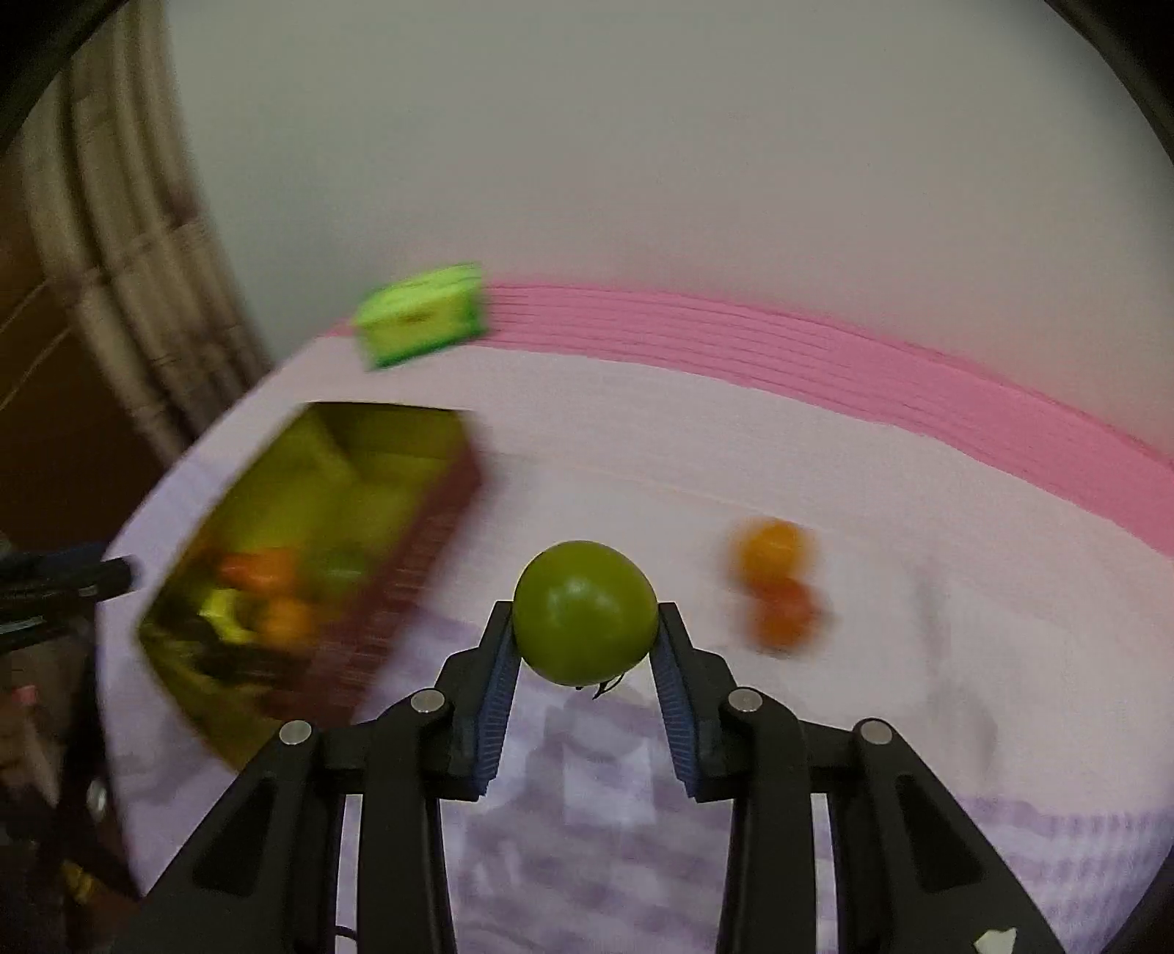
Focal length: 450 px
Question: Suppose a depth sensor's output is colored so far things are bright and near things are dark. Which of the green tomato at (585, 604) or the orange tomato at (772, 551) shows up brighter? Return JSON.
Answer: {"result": "the orange tomato"}

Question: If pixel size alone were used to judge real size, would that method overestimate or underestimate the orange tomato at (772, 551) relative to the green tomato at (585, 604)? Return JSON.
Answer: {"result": "underestimate"}

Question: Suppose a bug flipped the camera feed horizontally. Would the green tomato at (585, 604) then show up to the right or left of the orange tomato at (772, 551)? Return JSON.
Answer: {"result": "right"}

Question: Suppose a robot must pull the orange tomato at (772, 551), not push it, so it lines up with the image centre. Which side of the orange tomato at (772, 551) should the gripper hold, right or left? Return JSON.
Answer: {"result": "left"}

